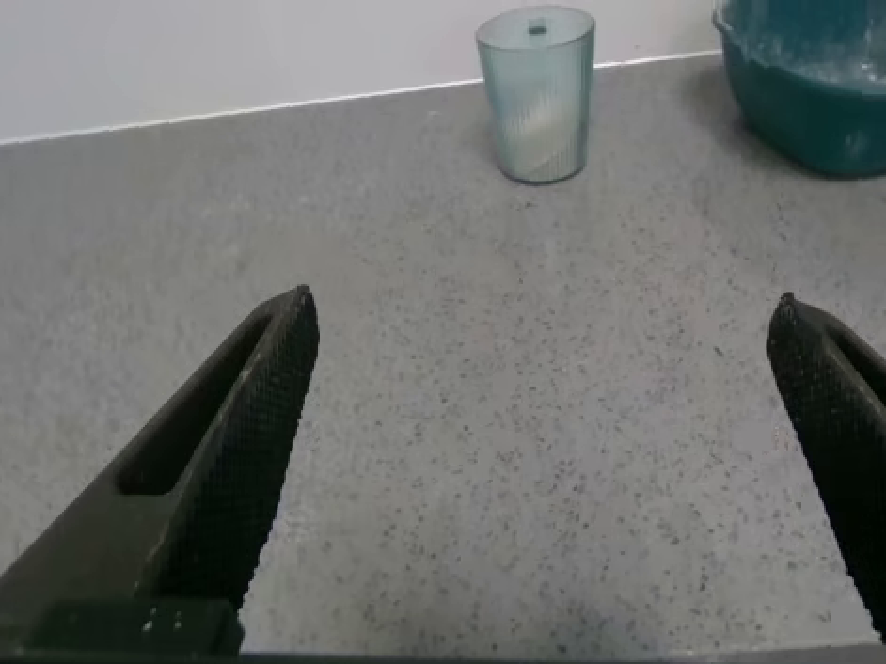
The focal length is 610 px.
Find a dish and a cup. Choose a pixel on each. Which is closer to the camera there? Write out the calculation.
Dish: at (877, 104), depth: about 36.7 cm
Cup: at (535, 93), depth: about 42.2 cm
Comparison: 36.7 < 42.2
Answer: dish
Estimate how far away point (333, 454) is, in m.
0.32
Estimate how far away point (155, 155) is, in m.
0.60
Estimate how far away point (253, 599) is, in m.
0.27
